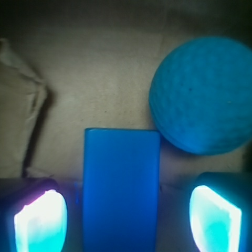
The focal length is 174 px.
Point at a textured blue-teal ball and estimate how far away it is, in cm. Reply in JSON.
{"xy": [210, 94], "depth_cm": 5.0}
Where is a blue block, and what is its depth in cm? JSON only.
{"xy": [120, 183], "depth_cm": 6.5}
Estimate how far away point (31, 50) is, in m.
0.075
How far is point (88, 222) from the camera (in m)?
0.064
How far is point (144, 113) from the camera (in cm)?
7.9
